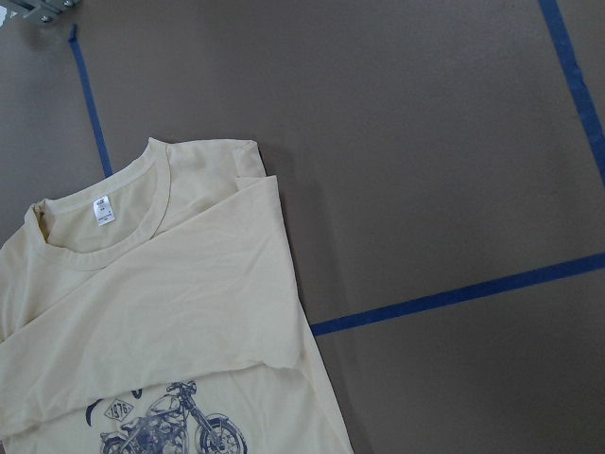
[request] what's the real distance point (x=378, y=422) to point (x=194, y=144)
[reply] 28.0 centimetres
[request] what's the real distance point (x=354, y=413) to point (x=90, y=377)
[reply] 26.9 centimetres
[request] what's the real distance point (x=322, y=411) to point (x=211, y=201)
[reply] 20.1 centimetres
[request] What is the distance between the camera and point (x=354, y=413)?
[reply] 34.8 centimetres
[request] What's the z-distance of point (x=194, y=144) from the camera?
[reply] 39.0 centimetres
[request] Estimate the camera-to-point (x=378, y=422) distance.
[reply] 34.2 centimetres
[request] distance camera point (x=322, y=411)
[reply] 35.3 centimetres
